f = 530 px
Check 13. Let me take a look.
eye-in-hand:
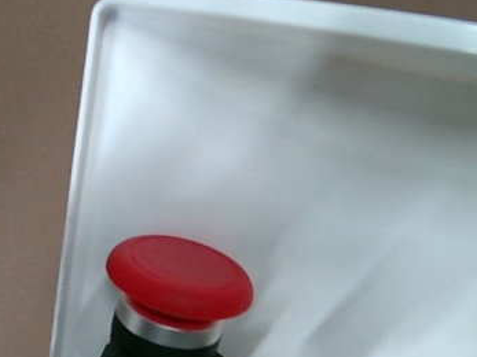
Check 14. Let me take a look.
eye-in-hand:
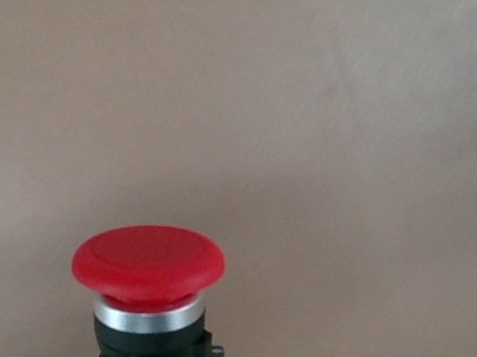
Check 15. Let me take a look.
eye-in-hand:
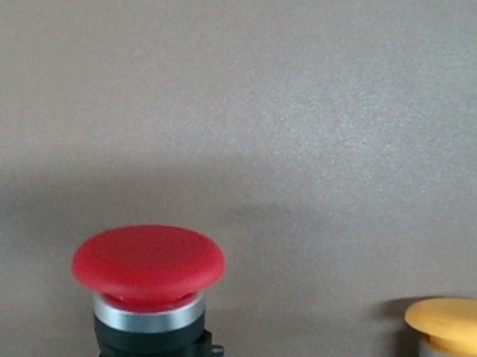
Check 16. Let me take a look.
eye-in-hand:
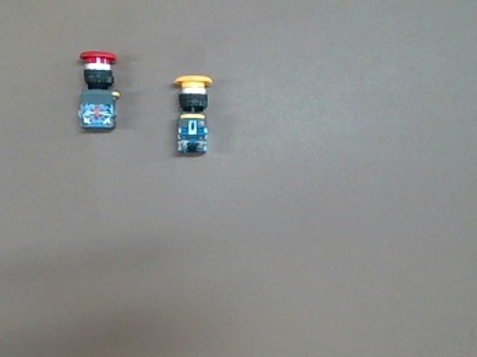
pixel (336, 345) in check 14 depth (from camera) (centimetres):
35.2
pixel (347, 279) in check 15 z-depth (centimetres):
19.0
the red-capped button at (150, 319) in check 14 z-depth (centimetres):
13.2
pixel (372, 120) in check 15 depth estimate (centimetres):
18.9
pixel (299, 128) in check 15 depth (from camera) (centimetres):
18.8
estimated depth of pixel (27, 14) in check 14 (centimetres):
35.0
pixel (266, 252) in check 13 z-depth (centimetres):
15.2
